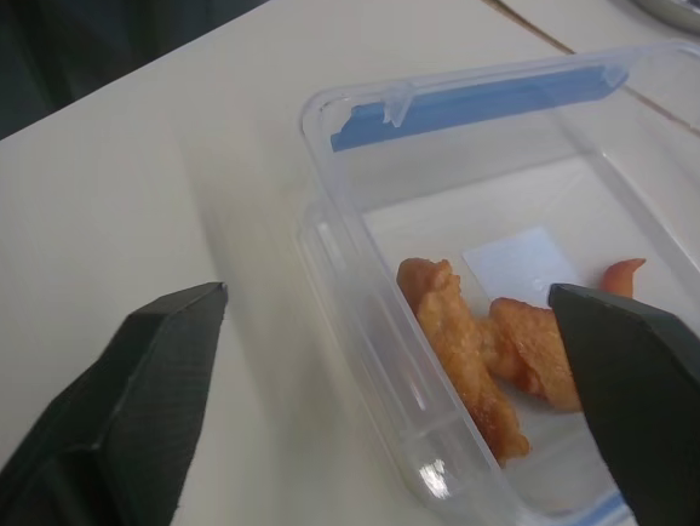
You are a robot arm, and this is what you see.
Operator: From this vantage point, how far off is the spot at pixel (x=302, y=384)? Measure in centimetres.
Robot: ~17.8 cm.
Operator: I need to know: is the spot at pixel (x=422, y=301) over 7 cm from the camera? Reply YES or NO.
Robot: YES.
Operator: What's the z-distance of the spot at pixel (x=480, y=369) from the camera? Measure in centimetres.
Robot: ~16.7 cm.
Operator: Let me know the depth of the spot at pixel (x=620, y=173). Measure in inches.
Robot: ~10.5 in.
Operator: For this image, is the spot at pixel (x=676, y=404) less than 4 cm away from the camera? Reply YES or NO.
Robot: NO.
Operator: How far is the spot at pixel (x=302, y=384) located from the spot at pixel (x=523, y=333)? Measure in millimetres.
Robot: ~84 mm.
